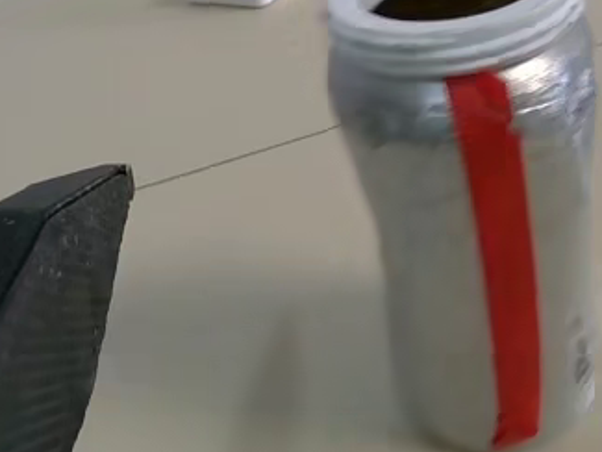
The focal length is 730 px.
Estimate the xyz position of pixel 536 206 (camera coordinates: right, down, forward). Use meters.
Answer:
(0.041, -0.003, 0.128)

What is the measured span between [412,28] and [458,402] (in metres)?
0.083

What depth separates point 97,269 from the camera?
0.089 metres

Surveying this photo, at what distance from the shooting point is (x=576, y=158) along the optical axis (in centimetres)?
12.7

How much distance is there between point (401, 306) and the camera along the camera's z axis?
0.154 metres

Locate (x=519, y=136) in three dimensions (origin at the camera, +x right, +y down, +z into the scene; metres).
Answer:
(0.036, -0.015, 0.118)

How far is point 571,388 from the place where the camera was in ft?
0.513

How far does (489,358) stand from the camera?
0.147 metres

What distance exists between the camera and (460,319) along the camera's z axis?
0.144 m

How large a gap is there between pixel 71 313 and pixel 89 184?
1.6cm

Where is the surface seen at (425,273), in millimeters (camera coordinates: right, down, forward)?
(24, 9, 140)

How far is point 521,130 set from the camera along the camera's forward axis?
0.118 meters

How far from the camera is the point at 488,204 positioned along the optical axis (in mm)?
126

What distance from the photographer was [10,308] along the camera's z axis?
6.6 centimetres
